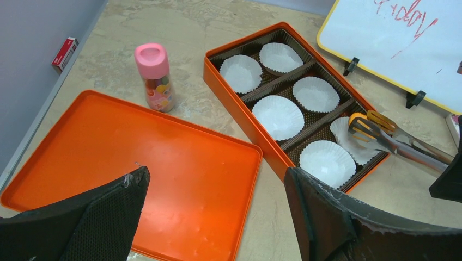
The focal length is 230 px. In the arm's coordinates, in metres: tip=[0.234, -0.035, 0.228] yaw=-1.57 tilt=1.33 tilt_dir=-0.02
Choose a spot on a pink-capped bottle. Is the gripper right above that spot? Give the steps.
Pink-capped bottle: pixel (151, 59)
Spot straight below the gripper: (210, 220)
Offset right in the image ~ -0.090 m
Offset up in the image ~ 0.178 m
Image right, in the arm's axes = (cos(yaw), sin(yaw)) = (cos(-1.57), sin(-1.57)) = (0.001, -1.000)
Image up, in the arm's axes = (-sin(yaw), cos(yaw)) = (1.000, 0.001)
Move = offset right * image right + offset up * image up = -0.090 * (0.001, -1.000) + 0.178 * (1.000, 0.001) = (0.178, 0.090) m
Target = tip + move = (0.234, -0.035) + (0.178, 0.090) = (0.412, 0.055) m
Length of the move = sqrt(0.178**2 + 0.090**2) = 0.199 m
Lined up (within 0.02 m)? 0.199 >= 0.02, so no
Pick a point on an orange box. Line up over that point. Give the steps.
Orange box: pixel (281, 152)
Spot straight below the gripper: (210, 220)
Offset right in the image ~ 0.096 m
Offset up in the image ~ 0.088 m
Image right, in the arm's axes = (cos(yaw), sin(yaw)) = (cos(-1.57), sin(-1.57)) = (0.001, -1.000)
Image up, in the arm's axes = (-sin(yaw), cos(yaw)) = (1.000, 0.001)
Move = offset right * image right + offset up * image up = 0.096 * (0.001, -1.000) + 0.088 * (1.000, 0.001) = (0.088, -0.096) m
Target = tip + move = (0.234, -0.035) + (0.088, -0.096) = (0.322, -0.131) m
Length of the move = sqrt(0.088**2 + (-0.096)**2) = 0.130 m
Lined up before moving (within 0.02 m)? 0.130 >= 0.02, so no
